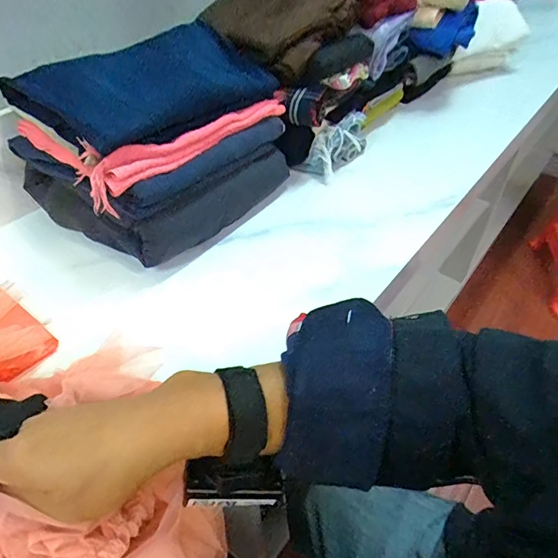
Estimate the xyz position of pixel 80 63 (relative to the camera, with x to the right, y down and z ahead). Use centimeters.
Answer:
(-24.1, -26.2, 53.3)

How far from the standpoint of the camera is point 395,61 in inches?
30.78

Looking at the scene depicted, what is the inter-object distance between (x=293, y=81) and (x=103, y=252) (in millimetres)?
353

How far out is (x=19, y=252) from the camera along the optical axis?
1.999ft

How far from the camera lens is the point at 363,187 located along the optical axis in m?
1.165

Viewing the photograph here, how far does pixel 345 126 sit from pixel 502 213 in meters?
0.785

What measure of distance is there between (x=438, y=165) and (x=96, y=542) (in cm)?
111.3

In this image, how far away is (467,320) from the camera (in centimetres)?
154.8

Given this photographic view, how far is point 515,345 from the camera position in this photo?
0.311 meters

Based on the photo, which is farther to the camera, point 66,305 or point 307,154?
point 307,154

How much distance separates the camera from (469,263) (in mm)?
1376

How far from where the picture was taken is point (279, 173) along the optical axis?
0.678m

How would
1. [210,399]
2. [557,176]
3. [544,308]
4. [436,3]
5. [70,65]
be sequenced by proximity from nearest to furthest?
[210,399], [70,65], [436,3], [544,308], [557,176]

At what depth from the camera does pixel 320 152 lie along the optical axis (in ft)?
2.252

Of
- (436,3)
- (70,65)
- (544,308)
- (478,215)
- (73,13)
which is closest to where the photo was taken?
(70,65)

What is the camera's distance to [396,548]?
1.709 feet

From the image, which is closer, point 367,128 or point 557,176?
point 367,128

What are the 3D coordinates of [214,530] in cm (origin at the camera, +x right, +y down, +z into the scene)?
(-4.9, 19.0, 33.2)

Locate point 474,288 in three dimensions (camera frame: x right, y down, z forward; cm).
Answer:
(71.5, 3.3, 160.4)

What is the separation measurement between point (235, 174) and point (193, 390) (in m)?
0.382

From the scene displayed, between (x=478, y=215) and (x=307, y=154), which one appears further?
(x=478, y=215)

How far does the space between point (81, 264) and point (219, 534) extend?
1.272 feet

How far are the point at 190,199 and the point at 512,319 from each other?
54.21 inches
